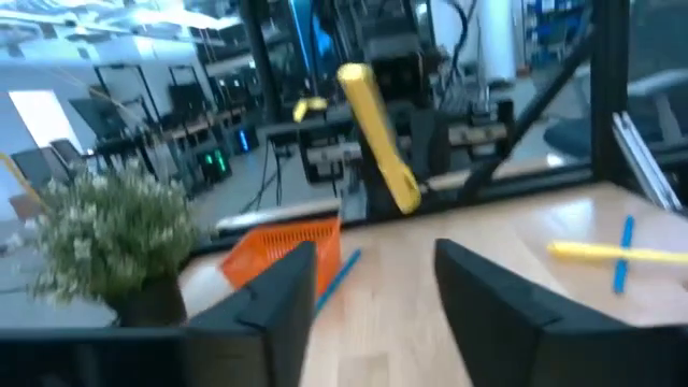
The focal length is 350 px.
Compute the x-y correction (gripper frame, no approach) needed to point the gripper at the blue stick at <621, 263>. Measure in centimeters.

28 centimeters to the right, 14 centimeters down

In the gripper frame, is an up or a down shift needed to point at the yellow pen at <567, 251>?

Down

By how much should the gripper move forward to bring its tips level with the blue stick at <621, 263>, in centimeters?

22 centimeters

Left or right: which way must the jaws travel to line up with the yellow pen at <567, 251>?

Right

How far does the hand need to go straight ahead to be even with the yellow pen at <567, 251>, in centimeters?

26 centimeters

